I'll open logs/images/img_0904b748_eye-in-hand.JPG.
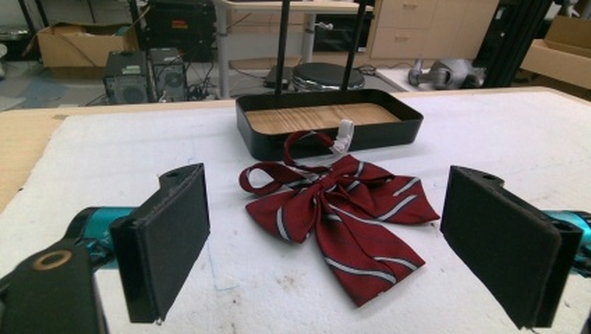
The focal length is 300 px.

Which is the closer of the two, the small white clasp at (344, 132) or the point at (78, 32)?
The small white clasp at (344, 132).
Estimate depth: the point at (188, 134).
0.323 m.
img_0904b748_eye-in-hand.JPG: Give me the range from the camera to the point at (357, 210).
0.239 m.
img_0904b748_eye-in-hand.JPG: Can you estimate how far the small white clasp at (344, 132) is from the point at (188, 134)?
0.165 m.
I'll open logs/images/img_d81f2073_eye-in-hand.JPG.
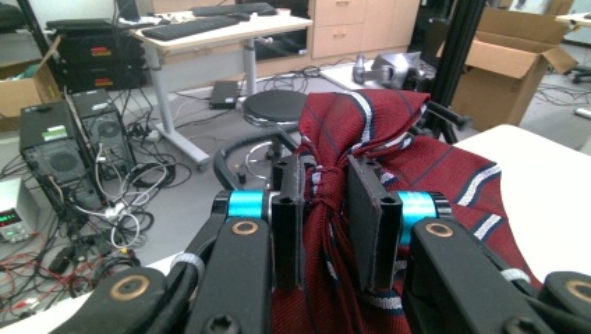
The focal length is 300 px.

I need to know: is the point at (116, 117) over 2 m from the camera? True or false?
False.
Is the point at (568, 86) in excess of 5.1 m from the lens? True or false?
False.
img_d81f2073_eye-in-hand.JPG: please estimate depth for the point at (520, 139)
0.630 m.
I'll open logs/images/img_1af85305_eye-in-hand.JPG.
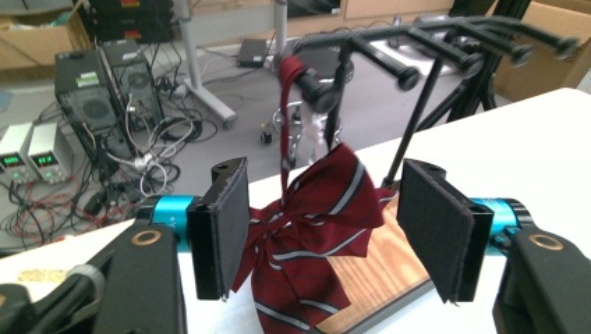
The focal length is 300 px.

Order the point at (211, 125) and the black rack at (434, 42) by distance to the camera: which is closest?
The black rack at (434, 42).
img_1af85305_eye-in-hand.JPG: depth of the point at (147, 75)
1.356 m.
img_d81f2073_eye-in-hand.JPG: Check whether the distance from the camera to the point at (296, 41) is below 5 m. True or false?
True.
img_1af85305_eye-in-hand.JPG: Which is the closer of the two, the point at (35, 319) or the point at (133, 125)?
The point at (35, 319).
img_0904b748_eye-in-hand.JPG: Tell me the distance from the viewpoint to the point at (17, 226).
0.203 m.
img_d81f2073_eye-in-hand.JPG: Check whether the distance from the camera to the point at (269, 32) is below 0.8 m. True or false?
False.
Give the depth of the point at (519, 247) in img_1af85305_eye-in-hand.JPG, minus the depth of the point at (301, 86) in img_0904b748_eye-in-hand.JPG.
-1.179 m.
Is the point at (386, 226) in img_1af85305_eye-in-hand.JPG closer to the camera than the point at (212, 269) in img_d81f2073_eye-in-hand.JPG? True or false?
False.
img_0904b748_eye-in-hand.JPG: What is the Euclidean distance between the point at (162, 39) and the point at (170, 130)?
2.548 m.
